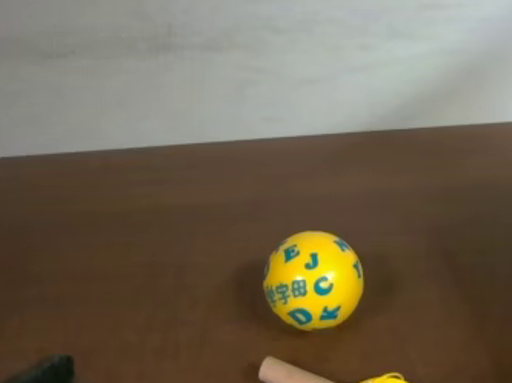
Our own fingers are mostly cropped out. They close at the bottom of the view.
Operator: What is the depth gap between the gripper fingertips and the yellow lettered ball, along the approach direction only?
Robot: 7.6 inches
